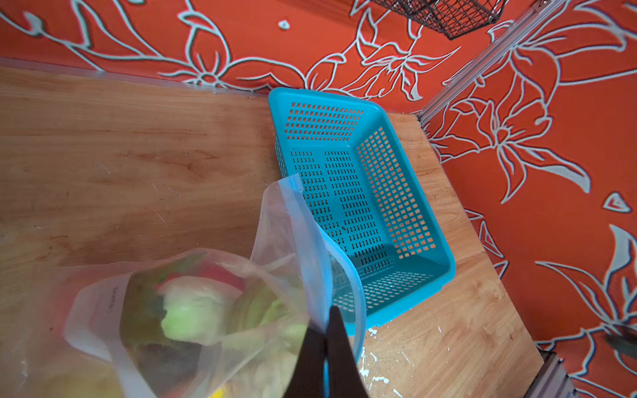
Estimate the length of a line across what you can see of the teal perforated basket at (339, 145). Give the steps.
True size: about 36.1 cm
Opposite edges: (308, 90), (411, 307)
Size in pixels = sqrt((411 - 308)^2 + (307 - 90)^2) = 240 px
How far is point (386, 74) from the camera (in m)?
0.593
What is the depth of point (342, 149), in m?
0.527
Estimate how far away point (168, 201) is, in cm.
32.2
